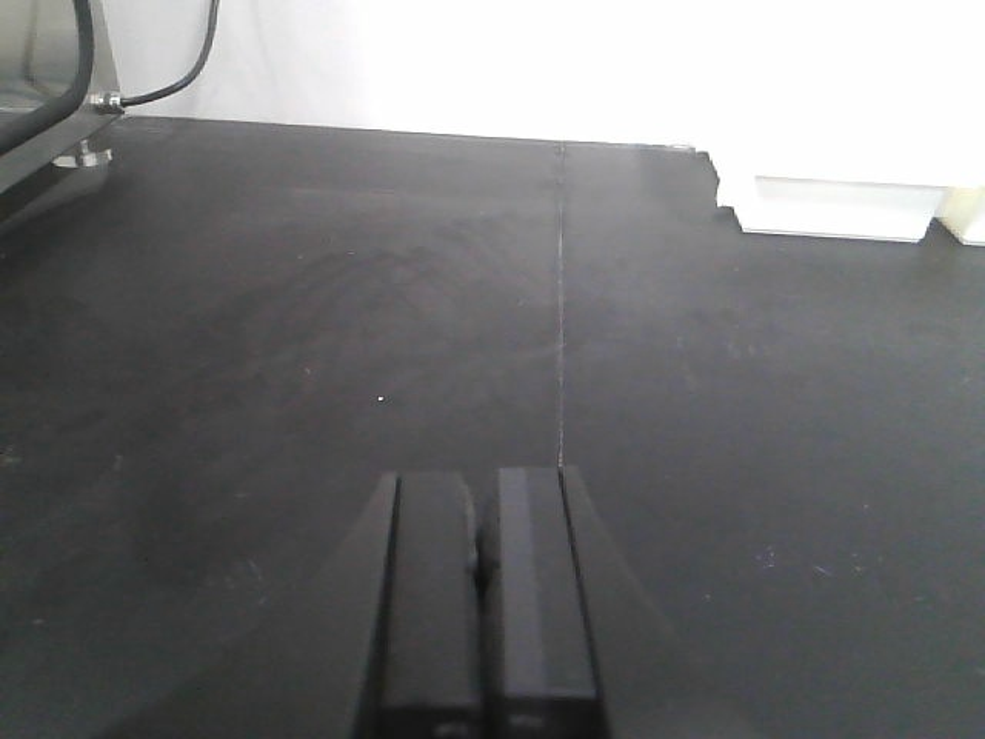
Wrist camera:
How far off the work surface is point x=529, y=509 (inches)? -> Its height is 6.5 in.
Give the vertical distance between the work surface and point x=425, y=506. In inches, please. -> Its height is 6.5 in.
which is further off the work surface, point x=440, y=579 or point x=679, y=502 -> Point x=440, y=579 is higher.
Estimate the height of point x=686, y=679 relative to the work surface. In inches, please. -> Its height is 6.9 in.
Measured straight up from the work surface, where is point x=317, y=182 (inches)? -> It's 0.0 in up.
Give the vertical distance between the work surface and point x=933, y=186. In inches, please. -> It's 2.0 in up.
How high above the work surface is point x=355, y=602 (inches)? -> Its height is 6.7 in.
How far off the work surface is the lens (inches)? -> The camera is at 9.4 in.
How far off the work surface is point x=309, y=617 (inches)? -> It's 6.7 in up.
